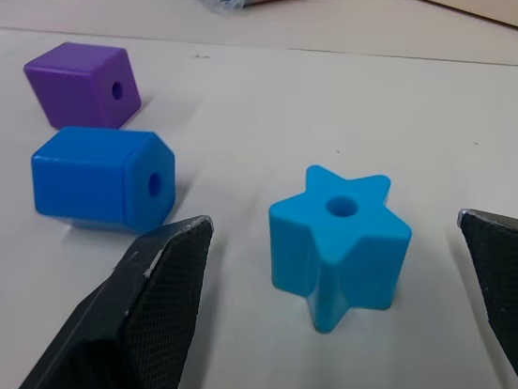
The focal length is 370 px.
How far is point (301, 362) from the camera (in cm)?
9.2
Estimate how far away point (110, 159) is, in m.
0.10
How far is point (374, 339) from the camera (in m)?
0.10
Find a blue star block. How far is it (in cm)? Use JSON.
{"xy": [338, 247], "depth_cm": 8.6}
